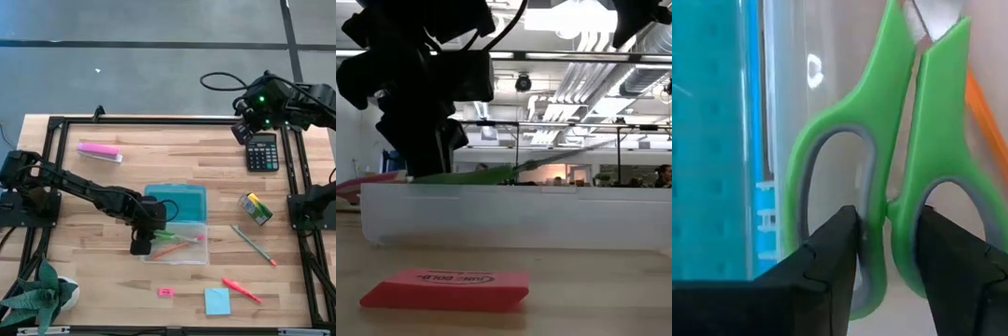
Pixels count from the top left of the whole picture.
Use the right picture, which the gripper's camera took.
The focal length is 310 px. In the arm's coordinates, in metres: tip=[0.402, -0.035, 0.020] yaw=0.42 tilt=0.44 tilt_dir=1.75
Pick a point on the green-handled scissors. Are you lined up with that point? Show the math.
Green-handled scissors: at (889, 157)
Spot straight below the gripper: (891, 221)
Error right in the picture ≈ -0.005 m
Error up in the picture ≈ 0.022 m
Picture right, in the arm's axes = (cos(yaw), sin(yaw)) = (cos(0.42), sin(0.42)) = (0.913, 0.408)
Picture up, in the arm's axes = (-sin(yaw), cos(yaw)) = (-0.408, 0.913)
Move = error right · picture right + error up · picture up = -0.005 · (0.913, 0.408) + 0.022 · (-0.408, 0.913) = (-0.014, 0.018) m
Target = tip + move = (0.402, -0.035) + (-0.014, 0.018) = (0.388, -0.017) m
Distance to move = √((-0.014)² + 0.018²) = 0.023 m
Lined up (within 0.02 m)? 0.023 ≥ 0.02, so no
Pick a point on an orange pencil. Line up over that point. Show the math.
Orange pencil: at (1004, 157)
Spot straight below the gripper: (891, 221)
Error right in the picture ≈ 0.056 m
Error up in the picture ≈ 0.027 m
Picture right, in the arm's axes = (cos(yaw), sin(yaw)) = (cos(0.42), sin(0.42)) = (0.913, 0.408)
Picture up, in the arm's axes = (-sin(yaw), cos(yaw)) = (-0.408, 0.913)
Move = error right · picture right + error up · picture up = 0.056 · (0.913, 0.408) + 0.027 · (-0.408, 0.913) = (0.040, 0.047) m
Target = tip + move = (0.402, -0.035) + (0.040, 0.047) = (0.442, 0.012) m
Distance to move = √(0.040² + 0.047²) = 0.062 m
Lined up before moving (within 0.02 m)? 0.062 ≥ 0.02, so no
